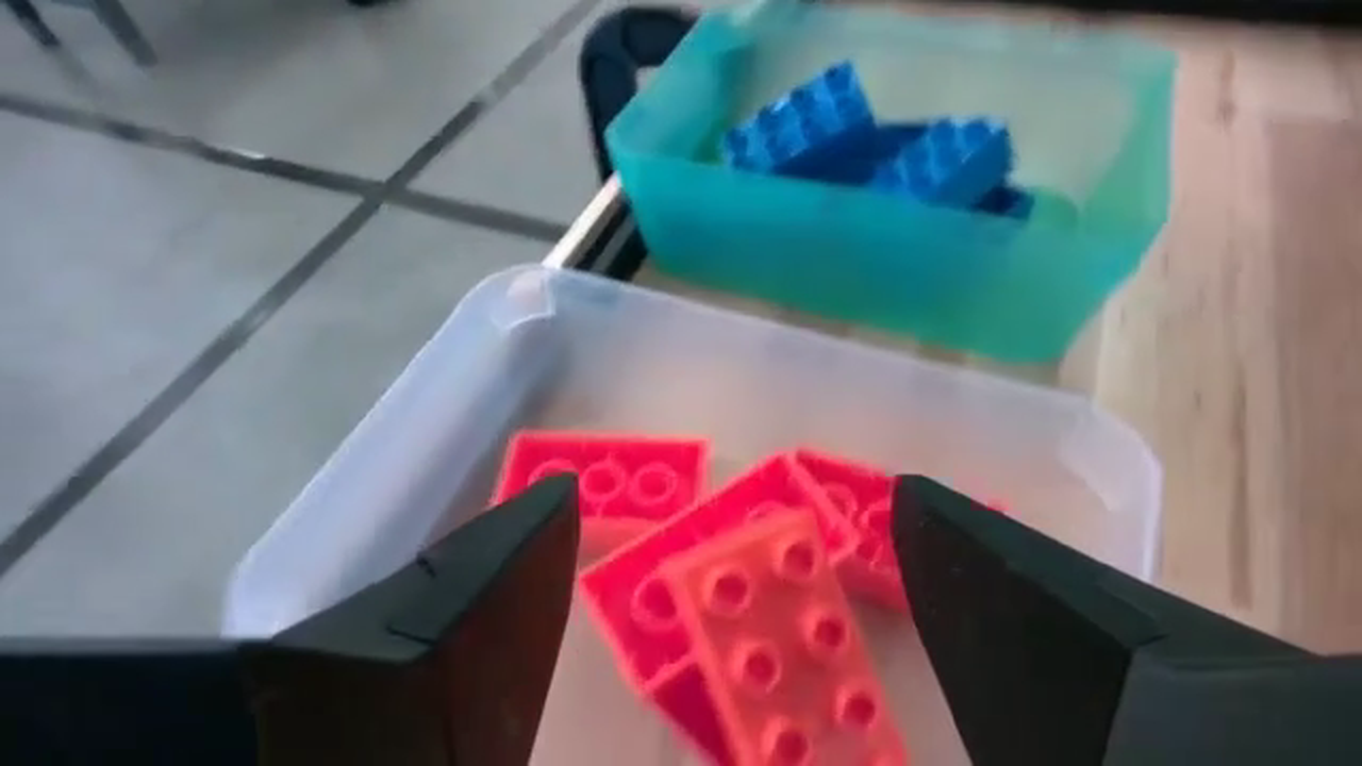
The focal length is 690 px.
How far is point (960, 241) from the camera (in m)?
0.21
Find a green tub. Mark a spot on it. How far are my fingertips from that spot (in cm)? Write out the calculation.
Where the fingertips would meet: at (750, 510), depth ≈ 11.0 cm
Green tub: at (894, 243), depth ≈ 22.3 cm
Ahead = object depth - fingertip depth = 22.3 - 11.0 = 11.3 cm
Right of the fingertips ≈ 5.8 cm
Down from the fingertips ≈ -6.6 cm
Distance = sqrt(ahead^2 + right^2 + down^2) = sqrt(11.3^2 + 5.8^2 + (-6.6)^2) = 14.3 cm
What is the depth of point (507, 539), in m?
0.08
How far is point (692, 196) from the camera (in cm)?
24.6
